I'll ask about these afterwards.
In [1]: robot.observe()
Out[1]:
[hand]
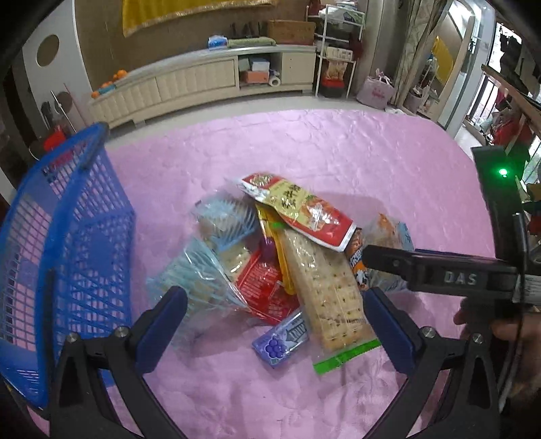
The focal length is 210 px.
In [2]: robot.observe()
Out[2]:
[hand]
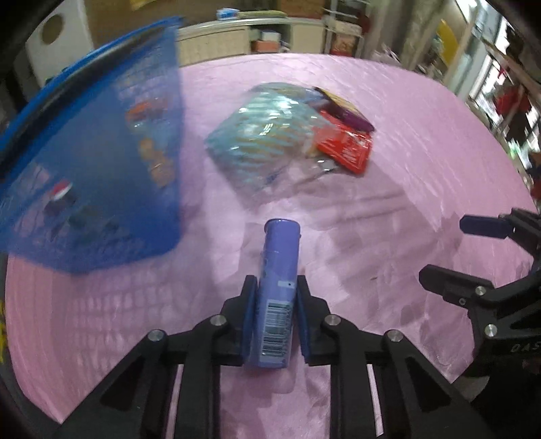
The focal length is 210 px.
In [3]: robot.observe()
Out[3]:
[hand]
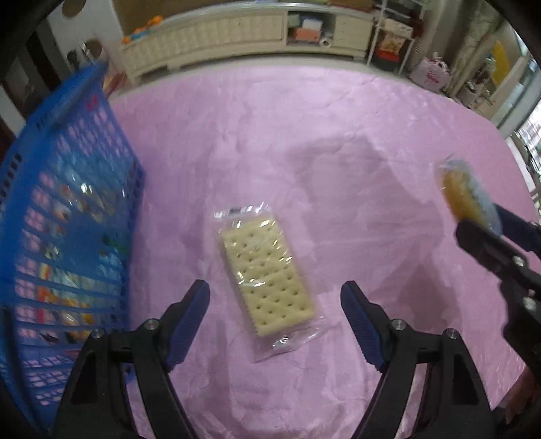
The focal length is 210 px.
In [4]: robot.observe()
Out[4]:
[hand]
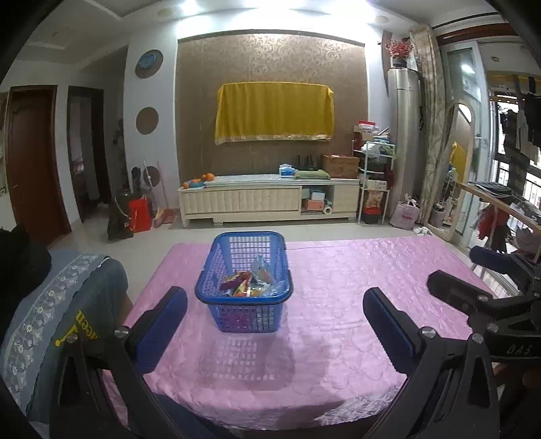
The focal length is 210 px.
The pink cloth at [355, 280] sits 543 mm from the camera.
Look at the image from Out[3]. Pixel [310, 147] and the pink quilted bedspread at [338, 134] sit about 34 mm from each other.
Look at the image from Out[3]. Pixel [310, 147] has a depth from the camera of 169 mm.
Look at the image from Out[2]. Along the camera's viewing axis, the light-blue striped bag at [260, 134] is 141 mm out.
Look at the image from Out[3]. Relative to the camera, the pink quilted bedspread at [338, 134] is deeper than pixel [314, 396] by 76 mm.
